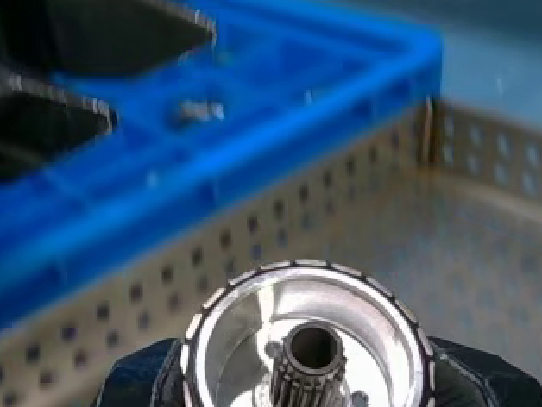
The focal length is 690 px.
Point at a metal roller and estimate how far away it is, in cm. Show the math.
Location: (308, 394)
Edges: (187, 405), (433, 379)
Size in the image = √((433 - 187)² + (405 - 379)²) = 247 px
Physical size ≈ 3.1 cm
Distance = focal length · physical size / size in the image = 690 · 3.1 / 247 = 8.7 cm
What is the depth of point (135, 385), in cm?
8.1
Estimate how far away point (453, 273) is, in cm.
27.1
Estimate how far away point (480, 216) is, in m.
0.294
